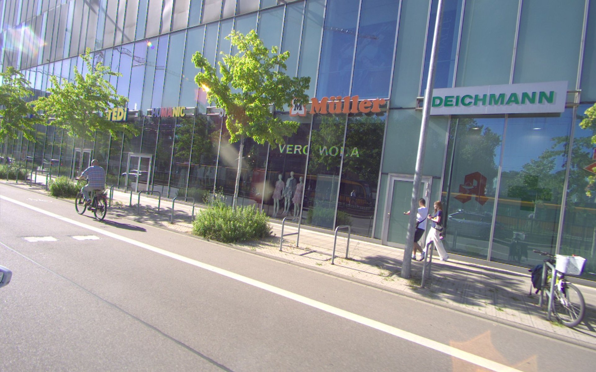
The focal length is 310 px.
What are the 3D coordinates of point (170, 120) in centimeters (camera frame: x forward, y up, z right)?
(1700, 397, -714)

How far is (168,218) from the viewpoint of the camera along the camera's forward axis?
1115 cm

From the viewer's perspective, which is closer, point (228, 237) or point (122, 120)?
point (228, 237)

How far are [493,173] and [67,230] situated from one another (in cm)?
1145

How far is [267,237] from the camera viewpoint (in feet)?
31.0

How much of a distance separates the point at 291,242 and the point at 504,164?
21.8 ft

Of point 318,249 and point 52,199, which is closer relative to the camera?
point 318,249

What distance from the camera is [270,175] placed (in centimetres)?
1373

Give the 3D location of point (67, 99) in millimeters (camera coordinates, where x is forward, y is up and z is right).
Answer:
(13296, 3986, -10062)

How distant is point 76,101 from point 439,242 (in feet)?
50.9

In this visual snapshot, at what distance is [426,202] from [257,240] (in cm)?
492

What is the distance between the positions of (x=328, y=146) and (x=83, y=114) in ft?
39.0

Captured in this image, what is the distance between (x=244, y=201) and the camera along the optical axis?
26424mm

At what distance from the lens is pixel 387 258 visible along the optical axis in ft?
28.1

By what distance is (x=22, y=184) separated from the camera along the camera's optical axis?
56.1 ft

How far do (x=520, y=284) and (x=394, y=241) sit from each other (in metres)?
3.76

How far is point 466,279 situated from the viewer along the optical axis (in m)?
7.22

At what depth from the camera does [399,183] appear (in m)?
10.4

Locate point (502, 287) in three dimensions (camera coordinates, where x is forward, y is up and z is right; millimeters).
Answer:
(6830, -2004, 4529)

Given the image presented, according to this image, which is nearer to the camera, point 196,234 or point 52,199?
point 196,234

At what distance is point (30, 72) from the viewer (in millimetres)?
27740

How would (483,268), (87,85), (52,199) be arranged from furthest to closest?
(87,85), (52,199), (483,268)

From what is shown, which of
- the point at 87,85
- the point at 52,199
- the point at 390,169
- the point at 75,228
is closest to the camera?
the point at 75,228
